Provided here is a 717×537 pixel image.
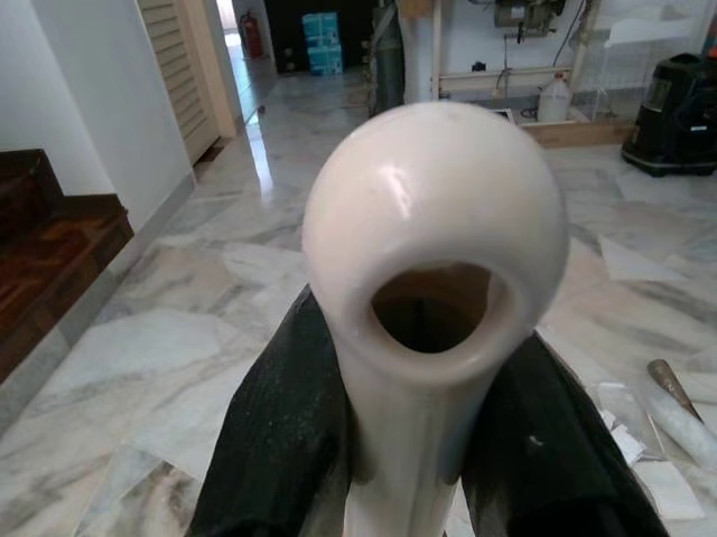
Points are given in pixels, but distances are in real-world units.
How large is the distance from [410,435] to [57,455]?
47.87 inches

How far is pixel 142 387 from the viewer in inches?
44.80

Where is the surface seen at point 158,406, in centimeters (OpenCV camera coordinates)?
(-48.8, 33.1, 108.3)

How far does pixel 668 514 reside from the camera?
0.80 m

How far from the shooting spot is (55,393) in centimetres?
115.1

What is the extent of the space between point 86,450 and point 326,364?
46.40 inches

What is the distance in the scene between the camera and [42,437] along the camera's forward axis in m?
1.04

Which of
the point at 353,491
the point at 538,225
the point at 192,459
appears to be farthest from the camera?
the point at 192,459

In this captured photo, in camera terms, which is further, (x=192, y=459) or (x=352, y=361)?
(x=192, y=459)

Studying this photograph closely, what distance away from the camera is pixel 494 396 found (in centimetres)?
6.6

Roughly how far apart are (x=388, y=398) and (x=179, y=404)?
1156 millimetres

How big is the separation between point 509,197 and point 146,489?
3.527ft

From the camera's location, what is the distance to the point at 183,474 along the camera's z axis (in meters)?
0.93

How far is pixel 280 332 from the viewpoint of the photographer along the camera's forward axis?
74 millimetres

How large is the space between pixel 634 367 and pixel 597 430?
118.5 centimetres

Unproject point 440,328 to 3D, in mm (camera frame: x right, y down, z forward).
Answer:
(12, 9, 68)

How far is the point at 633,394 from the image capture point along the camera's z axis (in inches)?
39.32

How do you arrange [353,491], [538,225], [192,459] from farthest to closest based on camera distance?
[192,459] → [353,491] → [538,225]

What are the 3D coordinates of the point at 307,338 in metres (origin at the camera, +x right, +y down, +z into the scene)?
(-0.008, 0.011, 0.069)

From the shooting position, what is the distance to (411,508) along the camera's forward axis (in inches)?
3.13

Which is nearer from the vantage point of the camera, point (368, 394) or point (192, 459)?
point (368, 394)

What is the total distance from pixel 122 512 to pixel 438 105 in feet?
3.51

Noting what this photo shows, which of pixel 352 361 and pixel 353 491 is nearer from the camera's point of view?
pixel 352 361
